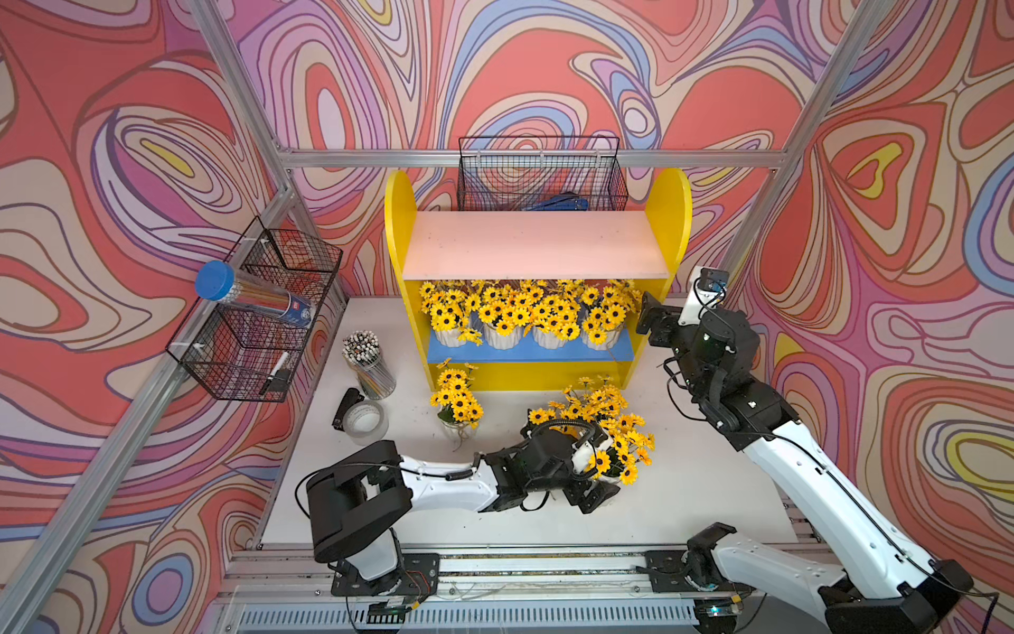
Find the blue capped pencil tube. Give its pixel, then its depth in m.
(220, 282), 0.625 m
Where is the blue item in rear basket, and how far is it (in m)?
(571, 201), 0.896 m
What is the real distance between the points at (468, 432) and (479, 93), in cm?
74.6
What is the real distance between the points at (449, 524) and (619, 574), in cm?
40.2
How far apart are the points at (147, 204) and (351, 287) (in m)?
0.64
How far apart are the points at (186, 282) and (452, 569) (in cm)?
71.3
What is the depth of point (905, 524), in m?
0.66
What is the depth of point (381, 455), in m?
0.48
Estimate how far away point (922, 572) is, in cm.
38.3
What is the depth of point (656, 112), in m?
0.87
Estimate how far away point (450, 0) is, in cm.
71.6
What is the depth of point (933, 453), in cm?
61.3
